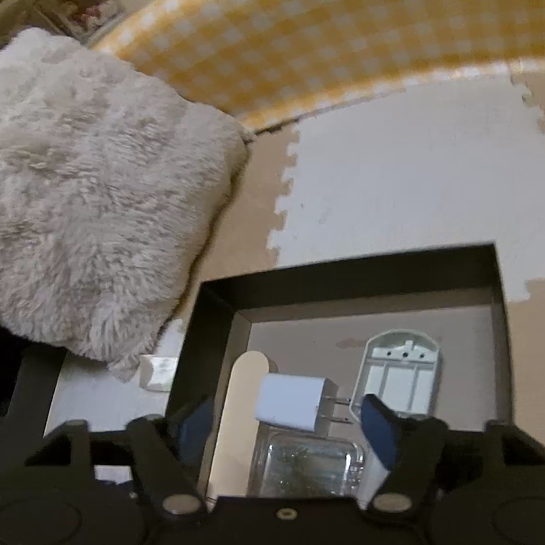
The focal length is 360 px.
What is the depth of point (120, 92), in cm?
30.0
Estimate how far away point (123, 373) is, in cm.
34.1
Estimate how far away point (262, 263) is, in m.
0.334
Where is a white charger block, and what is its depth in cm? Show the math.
Location: (299, 402)
Edges: (259, 393), (333, 408)
Size in the image = sqrt((333 - 259)^2 + (408 - 393)^2) = 76 px
Actual size ≈ 5.1 cm
Depth = focal length * actual size / size in the image = 360 * 5.1 / 76 = 24.2 cm
